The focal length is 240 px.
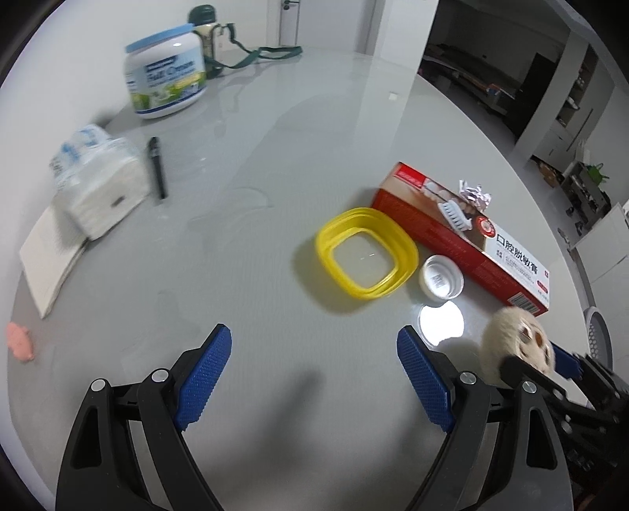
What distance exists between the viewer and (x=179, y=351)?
14.3 centimetres

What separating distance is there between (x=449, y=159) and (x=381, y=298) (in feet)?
0.858

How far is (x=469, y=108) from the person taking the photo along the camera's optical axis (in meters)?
2.601

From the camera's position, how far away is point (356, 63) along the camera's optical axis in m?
0.517

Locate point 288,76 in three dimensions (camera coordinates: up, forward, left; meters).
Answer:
(0.395, 0.397, 0.056)

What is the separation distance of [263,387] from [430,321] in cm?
13.4

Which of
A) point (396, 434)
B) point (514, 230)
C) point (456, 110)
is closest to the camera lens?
point (396, 434)

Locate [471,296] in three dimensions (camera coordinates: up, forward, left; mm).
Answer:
(-31, 186, -144)

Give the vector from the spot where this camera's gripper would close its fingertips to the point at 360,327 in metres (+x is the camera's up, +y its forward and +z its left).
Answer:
(-0.011, 0.036, -0.033)

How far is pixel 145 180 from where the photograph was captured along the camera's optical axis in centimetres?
19.5

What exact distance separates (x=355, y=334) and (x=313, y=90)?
0.418m

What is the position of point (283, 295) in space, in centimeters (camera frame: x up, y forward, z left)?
(-2.4, 17.3, 2.3)

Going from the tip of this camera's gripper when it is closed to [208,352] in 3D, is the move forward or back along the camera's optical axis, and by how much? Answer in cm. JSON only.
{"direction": "back", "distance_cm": 4.2}

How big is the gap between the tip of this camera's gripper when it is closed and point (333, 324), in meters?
0.038

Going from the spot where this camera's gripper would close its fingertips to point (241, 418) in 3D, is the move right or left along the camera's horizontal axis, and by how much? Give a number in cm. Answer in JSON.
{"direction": "left", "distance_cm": 4.7}

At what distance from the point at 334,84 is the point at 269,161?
30.5 centimetres

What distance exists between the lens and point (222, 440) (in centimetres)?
11.8

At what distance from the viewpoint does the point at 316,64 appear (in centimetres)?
47.1

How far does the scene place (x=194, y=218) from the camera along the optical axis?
0.650 ft

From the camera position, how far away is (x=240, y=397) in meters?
0.135

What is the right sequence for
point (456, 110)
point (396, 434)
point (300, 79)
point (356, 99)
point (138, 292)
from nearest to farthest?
point (396, 434) < point (138, 292) < point (356, 99) < point (300, 79) < point (456, 110)

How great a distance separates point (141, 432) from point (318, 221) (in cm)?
22.8

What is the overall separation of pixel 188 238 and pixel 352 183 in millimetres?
166

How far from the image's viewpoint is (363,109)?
13.22 inches

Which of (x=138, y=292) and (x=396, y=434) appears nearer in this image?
(x=396, y=434)

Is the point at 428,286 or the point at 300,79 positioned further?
the point at 300,79

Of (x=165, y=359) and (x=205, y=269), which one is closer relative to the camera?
(x=165, y=359)
